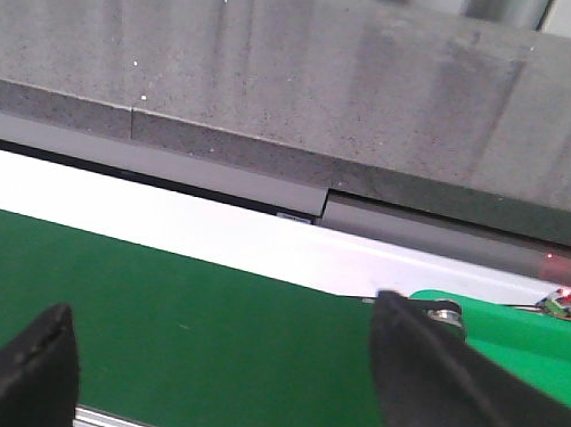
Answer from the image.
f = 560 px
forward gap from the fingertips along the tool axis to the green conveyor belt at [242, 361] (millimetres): 207
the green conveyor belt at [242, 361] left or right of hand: right
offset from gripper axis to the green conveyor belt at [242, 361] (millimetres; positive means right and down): (13, 167)
